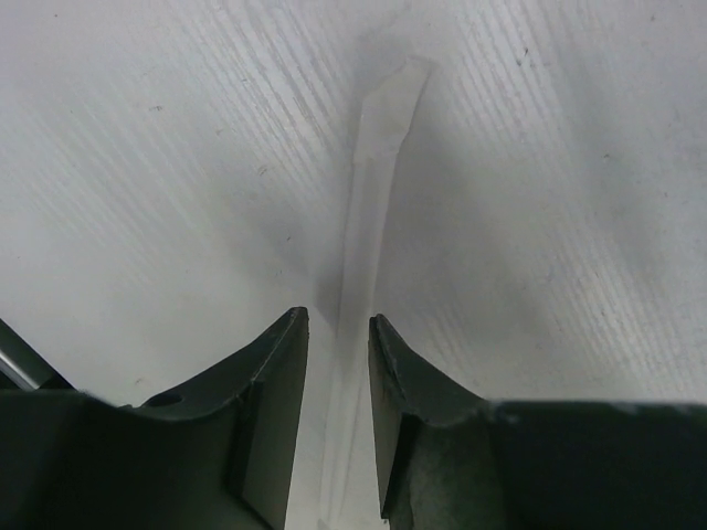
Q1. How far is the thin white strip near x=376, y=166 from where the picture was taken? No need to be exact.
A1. About 14 cm.

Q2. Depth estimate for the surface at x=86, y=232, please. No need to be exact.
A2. About 16 cm.

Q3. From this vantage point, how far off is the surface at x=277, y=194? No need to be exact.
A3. About 15 cm.

